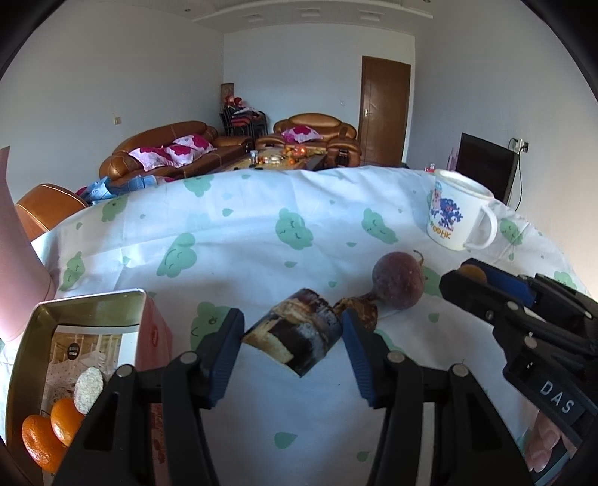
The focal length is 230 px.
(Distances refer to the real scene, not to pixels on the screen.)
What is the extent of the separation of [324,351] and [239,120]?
4055mm

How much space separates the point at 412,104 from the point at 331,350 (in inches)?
176.14

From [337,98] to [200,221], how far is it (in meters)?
4.122

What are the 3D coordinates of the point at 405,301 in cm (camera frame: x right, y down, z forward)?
(9.4, 3.8, 17.0)

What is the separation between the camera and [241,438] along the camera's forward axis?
0.343 ft

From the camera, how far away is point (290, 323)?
0.103 m

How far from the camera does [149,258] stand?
239 millimetres

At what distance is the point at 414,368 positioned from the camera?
0.221 ft

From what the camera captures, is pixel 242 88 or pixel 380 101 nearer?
pixel 380 101

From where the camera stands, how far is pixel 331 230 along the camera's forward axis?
0.298 m

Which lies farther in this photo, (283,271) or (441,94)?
(441,94)

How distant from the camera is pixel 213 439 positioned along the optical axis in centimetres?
10.1

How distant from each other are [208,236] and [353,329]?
221 millimetres

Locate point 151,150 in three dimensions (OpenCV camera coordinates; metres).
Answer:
(-1.426, -1.063, 1.814)

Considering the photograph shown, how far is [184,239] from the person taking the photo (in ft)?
0.844

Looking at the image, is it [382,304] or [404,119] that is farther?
[404,119]

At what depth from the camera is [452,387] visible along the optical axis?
0.178ft

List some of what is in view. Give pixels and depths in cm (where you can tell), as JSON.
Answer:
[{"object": "open tin", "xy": [90, 329]}, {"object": "brown withered scrap", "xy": [359, 308]}, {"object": "purple-red round fruit", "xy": [398, 280], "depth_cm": 16.8}, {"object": "cloud-print tablecloth", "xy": [262, 239], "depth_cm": 27.4}]
